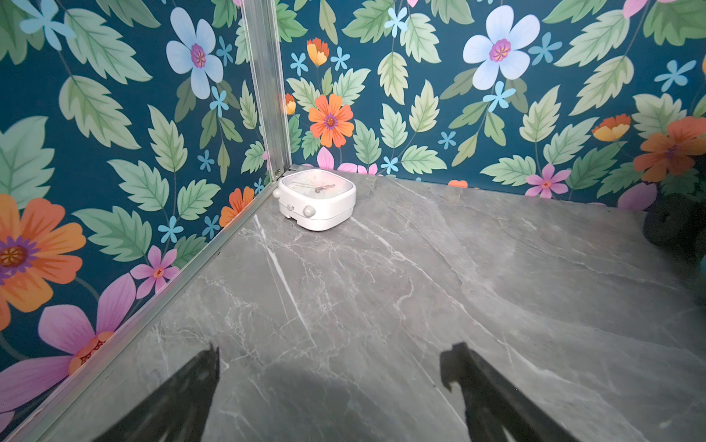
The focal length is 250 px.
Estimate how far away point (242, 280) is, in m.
0.261
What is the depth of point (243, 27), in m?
0.383
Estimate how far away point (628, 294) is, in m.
0.245
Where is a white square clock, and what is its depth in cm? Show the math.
Position in the image: (314, 194)
Edges: (277, 183), (351, 214)
Apparent size = sqrt((351 - 277)^2 + (214 - 183)^2) = 80 px
True size ≈ 10.1 cm
Depth = focal length * true size / apparent size = 250 * 10.1 / 80 = 31.6 cm
